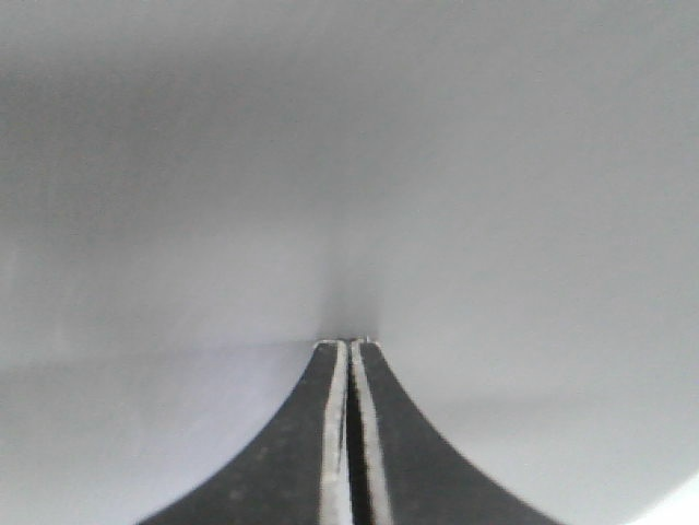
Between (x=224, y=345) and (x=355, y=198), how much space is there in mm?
46

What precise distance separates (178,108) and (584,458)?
15.0 cm

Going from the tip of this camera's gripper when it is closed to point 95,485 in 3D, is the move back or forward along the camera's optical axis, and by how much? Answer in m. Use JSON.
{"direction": "forward", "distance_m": 0.024}

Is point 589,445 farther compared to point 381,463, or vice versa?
point 589,445

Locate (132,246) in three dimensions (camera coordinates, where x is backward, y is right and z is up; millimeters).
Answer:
(-99, -40, 0)

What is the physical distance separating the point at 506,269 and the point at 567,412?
59 millimetres

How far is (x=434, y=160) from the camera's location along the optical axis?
9.4 centimetres

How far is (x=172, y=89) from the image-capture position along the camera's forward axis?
8.3 cm

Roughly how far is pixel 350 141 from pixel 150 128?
0.032 metres

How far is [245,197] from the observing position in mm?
96

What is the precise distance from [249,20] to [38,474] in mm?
126

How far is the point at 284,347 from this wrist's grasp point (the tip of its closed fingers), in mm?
16

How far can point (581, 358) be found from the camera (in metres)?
0.132

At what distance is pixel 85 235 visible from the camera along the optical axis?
0.096 meters

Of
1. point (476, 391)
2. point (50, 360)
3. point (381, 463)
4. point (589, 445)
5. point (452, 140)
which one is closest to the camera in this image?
point (381, 463)

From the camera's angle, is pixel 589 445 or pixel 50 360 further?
pixel 589 445

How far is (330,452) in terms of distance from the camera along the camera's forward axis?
7.5 cm

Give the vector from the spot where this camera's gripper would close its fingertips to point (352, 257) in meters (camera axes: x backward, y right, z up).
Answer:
(0.014, 0.000, 0.028)

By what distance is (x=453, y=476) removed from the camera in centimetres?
6.9

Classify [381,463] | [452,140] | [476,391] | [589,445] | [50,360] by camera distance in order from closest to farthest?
[381,463], [452,140], [50,360], [476,391], [589,445]

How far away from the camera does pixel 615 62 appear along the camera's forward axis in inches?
3.42

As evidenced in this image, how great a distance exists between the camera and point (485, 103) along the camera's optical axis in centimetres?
8.9

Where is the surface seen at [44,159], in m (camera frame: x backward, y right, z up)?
(-0.086, -0.048, 0.014)

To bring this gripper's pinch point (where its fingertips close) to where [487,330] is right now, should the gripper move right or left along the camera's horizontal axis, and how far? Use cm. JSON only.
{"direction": "right", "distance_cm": 3.1}

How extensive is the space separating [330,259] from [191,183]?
30mm

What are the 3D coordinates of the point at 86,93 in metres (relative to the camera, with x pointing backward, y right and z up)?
(-0.081, -0.039, 0.023)

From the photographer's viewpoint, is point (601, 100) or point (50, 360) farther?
point (50, 360)
